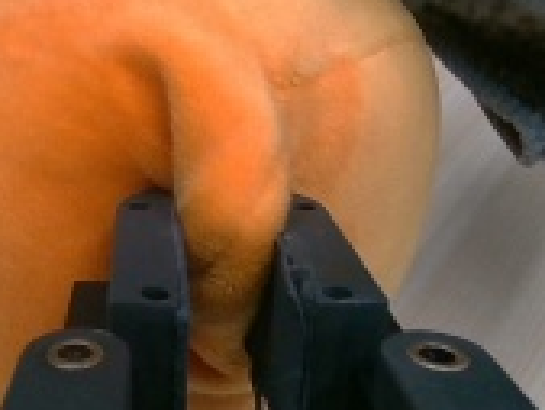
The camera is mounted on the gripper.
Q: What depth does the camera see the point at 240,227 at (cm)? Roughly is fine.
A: 9
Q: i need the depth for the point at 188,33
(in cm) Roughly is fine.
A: 9
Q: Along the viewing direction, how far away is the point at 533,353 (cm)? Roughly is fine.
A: 22
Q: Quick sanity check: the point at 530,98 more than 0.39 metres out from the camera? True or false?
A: false
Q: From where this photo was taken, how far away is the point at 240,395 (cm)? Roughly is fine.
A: 11
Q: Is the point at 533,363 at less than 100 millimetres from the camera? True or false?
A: false
